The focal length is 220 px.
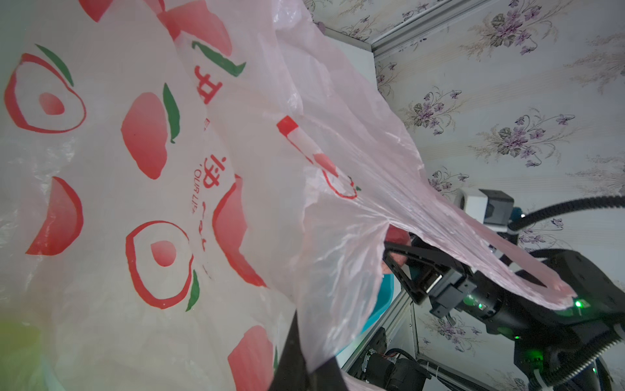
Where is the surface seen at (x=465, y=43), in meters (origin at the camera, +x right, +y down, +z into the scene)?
(0.392, -0.348, 0.547)

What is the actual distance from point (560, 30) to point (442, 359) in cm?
92.7

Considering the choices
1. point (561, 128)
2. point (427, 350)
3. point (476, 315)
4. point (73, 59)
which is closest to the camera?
point (73, 59)

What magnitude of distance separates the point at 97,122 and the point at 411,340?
1.00m

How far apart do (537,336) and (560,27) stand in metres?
0.56

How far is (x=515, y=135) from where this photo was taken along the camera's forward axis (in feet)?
1.73

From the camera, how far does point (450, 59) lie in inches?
22.62

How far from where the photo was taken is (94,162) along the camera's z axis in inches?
6.04

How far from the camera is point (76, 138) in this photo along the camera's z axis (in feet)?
0.48

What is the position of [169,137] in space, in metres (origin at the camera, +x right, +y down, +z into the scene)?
(-0.102, -0.038, 0.160)

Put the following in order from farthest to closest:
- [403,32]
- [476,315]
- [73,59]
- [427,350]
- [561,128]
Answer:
1. [427,350]
2. [403,32]
3. [561,128]
4. [476,315]
5. [73,59]

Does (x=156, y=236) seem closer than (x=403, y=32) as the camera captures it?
Yes

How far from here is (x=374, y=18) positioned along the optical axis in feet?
1.79

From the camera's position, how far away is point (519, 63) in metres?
0.49

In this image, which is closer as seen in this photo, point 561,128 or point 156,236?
point 156,236

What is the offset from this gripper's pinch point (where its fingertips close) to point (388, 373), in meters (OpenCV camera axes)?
(0.192, 0.354, 0.431)

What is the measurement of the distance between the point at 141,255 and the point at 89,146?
0.08 metres

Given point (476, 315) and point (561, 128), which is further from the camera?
point (561, 128)

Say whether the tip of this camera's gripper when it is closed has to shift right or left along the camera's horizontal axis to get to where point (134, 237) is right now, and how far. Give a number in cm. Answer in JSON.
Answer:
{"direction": "left", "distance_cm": 13.3}

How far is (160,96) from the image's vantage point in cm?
15.4

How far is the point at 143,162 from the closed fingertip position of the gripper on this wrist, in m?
0.16

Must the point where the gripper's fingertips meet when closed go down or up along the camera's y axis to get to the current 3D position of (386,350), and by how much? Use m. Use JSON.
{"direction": "down", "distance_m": 0.396}

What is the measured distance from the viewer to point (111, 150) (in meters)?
0.16

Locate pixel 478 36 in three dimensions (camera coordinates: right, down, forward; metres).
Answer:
(0.408, -0.353, 0.529)

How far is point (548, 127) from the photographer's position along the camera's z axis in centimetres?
48.6

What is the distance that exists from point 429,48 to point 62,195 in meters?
0.77

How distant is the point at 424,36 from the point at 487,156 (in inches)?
13.74
